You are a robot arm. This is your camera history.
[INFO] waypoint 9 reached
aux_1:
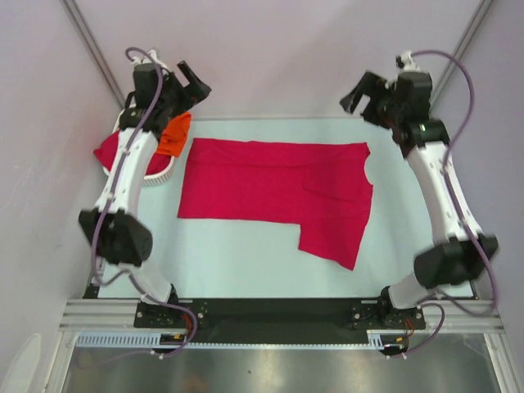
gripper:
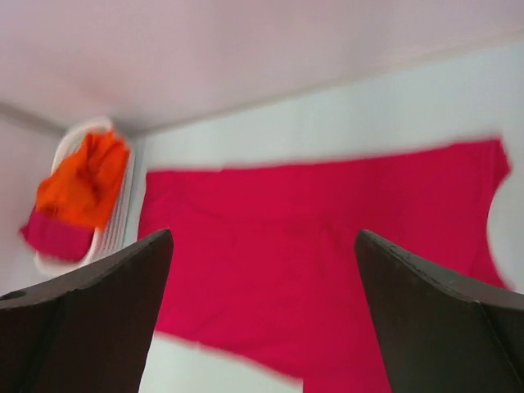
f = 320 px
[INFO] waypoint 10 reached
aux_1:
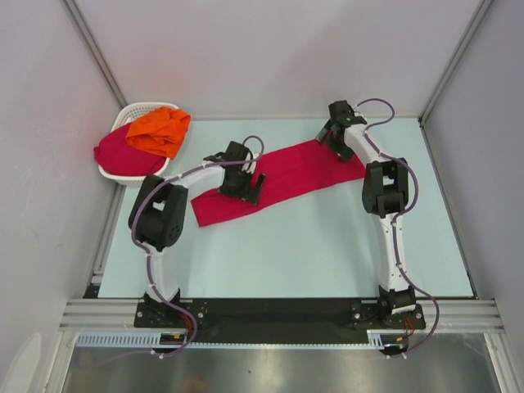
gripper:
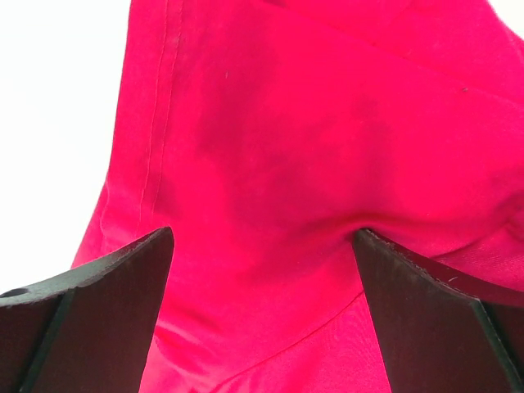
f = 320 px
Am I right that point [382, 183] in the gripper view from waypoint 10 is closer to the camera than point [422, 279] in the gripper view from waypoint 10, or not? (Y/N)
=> N
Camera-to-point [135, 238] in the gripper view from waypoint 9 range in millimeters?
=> It's about 698mm away.
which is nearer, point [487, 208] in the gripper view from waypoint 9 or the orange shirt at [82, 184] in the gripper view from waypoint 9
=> Point [487, 208] in the gripper view from waypoint 9 is closest.
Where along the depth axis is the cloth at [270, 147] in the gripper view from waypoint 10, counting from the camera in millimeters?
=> About 145mm.
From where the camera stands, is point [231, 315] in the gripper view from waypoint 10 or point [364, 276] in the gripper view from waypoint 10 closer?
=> That's point [364, 276] in the gripper view from waypoint 10.
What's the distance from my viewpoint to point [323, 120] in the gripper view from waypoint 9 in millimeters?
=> I'd estimate 531mm.
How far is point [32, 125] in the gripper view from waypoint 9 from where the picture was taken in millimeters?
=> Depth: 795mm.
